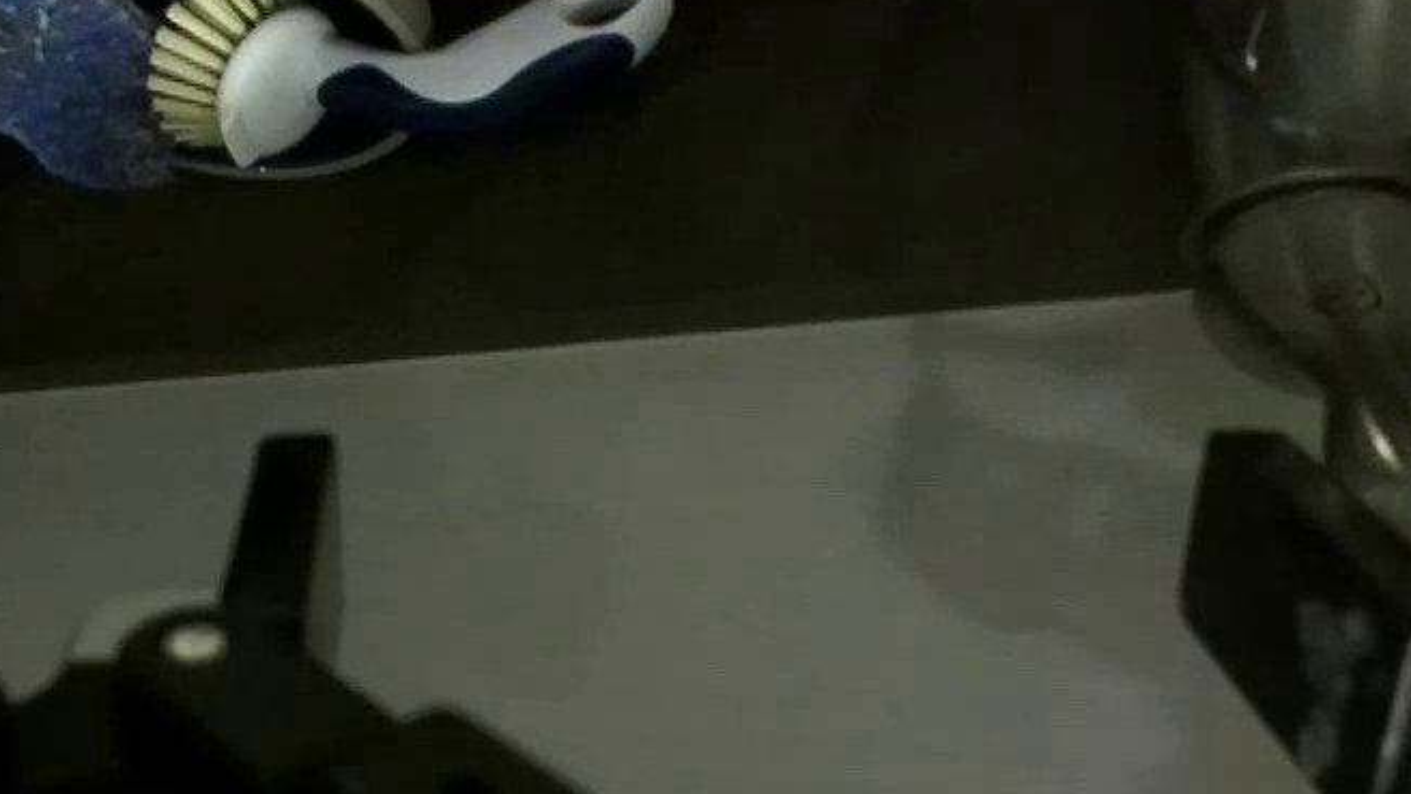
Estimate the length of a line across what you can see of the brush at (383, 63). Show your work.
Actual span ~ 14.0 cm
Edges: (150, 55), (623, 73)
Span in pixels = sqrt((623 - 150)**2 + (73 - 55)**2) = 473 px
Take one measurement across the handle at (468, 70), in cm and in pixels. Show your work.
Actual span ~ 10.6 cm
Edges: (322, 106), (667, 22)
Span in pixels = sqrt((667 - 322)**2 + (106 - 22)**2) = 355 px
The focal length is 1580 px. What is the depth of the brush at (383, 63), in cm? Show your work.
Distance = focal length * actual span / span in pixels = 1580 * 14.0 / 473 = 46.8 cm
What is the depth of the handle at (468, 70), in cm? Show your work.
Distance = focal length * actual span / span in pixels = 1580 * 10.6 / 355 = 47.2 cm
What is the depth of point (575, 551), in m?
0.488
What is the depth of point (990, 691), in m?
0.434
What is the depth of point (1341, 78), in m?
0.214
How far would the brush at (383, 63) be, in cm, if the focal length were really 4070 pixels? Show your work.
Distance = focal length * actual span / span in pixels = 4070 * 14.0 / 473 = 120.5 cm
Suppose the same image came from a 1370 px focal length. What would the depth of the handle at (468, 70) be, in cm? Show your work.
Distance = focal length * actual span / span in pixels = 1370 * 10.6 / 355 = 40.9 cm
